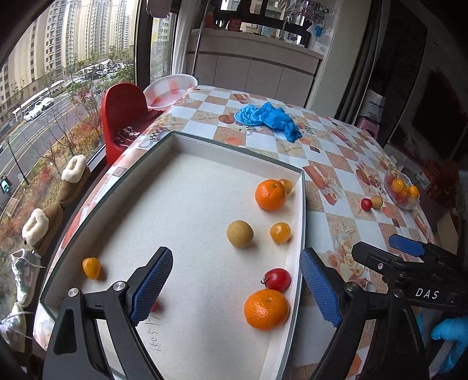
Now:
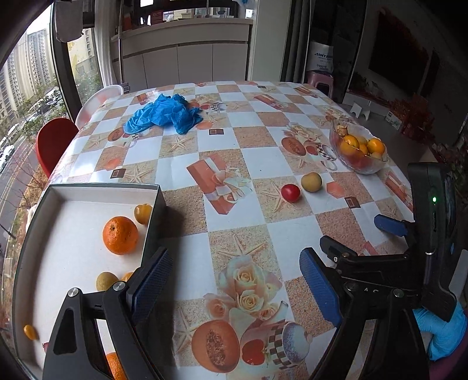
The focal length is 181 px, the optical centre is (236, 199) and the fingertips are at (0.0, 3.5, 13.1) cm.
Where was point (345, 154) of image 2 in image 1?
[394, 191]
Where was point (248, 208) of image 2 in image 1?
[344, 206]
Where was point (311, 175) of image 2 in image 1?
[378, 197]
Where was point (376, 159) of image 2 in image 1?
[413, 199]
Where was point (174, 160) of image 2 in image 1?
[291, 158]
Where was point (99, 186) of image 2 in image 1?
[241, 152]
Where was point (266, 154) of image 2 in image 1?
[348, 177]
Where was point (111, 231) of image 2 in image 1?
[273, 188]
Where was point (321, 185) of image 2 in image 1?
[380, 206]
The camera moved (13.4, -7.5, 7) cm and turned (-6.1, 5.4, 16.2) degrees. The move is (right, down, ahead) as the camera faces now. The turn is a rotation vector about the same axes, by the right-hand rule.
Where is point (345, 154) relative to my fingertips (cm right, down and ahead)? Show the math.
In image 1: (394, 191)
Lens distortion: too large to triangulate
Depth ≈ 24.6 cm
Right of the camera ≈ 17.6 cm
Down from the camera ≈ -7.4 cm
Offset = (right, down, depth) - fingertips = (17.6, -7.4, 24.6) - (0.0, 3.5, 13.1) = (17.6, -10.9, 11.5) cm
Is that point where the fingertips would close? no
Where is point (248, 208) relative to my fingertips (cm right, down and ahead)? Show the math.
In image 1: (344, 206)
Lens distortion: too large to triangulate
Depth ≈ 20.6 cm
Right of the camera = (x - centre x) · depth / focal length = (248 - 236) · 20.6 / 181 = 1.4 cm
Down from the camera = (y - centre y) · depth / focal length = (208 - 199) · 20.6 / 181 = 1.0 cm
Offset = (right, down, depth) - fingertips = (1.4, 1.0, 20.6) - (0.0, 3.5, 13.1) = (1.4, -2.5, 7.5) cm
Is that point where the fingertips would close? no
